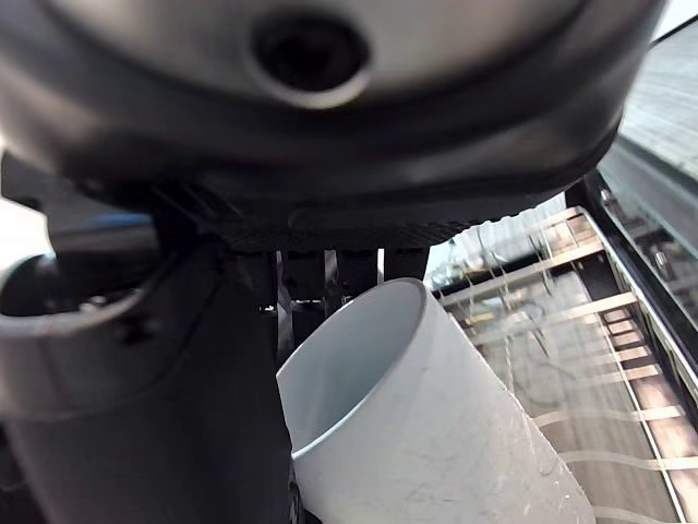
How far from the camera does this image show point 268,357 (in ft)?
0.21

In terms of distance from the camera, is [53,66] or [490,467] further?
[490,467]

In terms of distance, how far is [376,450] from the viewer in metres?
0.08

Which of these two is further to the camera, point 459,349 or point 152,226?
point 459,349

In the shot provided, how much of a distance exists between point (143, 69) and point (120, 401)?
1.58 inches

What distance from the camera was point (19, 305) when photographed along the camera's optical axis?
42mm

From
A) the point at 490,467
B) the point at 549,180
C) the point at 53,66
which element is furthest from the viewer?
the point at 490,467

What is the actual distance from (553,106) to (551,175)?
1.7 centimetres

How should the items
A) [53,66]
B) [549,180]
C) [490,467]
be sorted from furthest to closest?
[490,467], [549,180], [53,66]

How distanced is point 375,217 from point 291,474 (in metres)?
0.06

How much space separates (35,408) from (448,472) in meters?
0.08

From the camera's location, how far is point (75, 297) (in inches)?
1.74

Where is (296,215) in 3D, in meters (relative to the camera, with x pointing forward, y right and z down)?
(0.058, -0.009, -0.010)

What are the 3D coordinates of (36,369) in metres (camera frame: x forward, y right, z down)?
(0.037, -0.035, 0.011)

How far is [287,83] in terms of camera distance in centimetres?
4.2

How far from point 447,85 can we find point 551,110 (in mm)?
19

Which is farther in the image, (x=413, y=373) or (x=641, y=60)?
(x=413, y=373)

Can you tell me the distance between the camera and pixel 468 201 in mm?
65

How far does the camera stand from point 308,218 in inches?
2.35

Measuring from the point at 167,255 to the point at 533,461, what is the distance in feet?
0.37

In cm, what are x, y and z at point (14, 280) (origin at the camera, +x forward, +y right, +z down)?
(4.2, -4.3, 0.1)

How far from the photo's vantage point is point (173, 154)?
46mm

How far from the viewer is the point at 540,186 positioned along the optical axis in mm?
63
